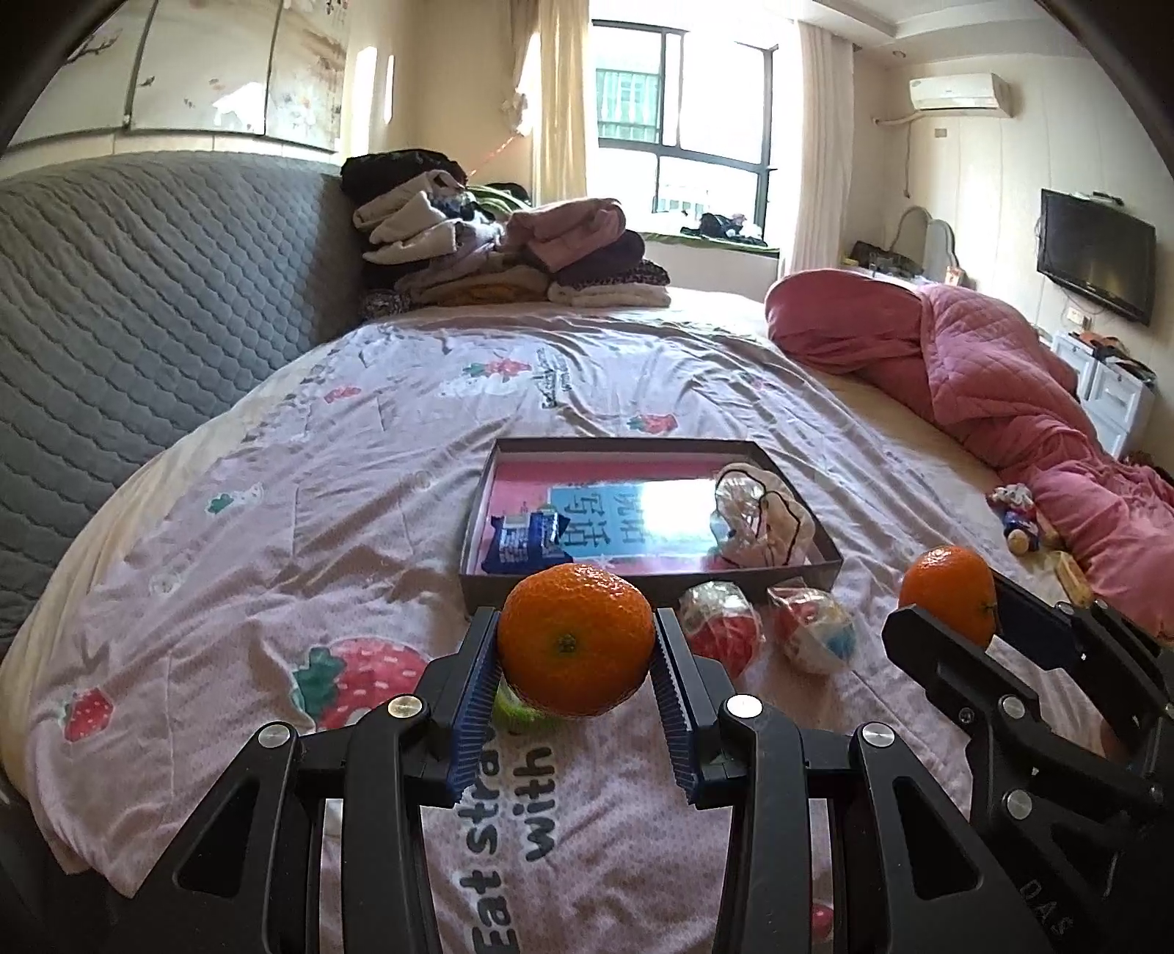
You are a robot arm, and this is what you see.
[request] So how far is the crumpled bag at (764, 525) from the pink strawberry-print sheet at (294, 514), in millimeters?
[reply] Straight line: 446 mm.
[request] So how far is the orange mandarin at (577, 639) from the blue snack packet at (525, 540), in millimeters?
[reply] Straight line: 250 mm.
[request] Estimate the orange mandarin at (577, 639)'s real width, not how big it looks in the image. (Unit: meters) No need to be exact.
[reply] Maybe 0.04 m.
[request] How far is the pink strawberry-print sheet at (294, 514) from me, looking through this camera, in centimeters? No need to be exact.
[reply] The camera is 39 cm from the pink strawberry-print sheet at (294, 514).
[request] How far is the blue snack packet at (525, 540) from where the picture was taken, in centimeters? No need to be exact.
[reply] Roughly 34 cm from the viewpoint.
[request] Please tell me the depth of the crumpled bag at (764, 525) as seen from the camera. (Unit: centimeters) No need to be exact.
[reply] About 36 cm from the camera.
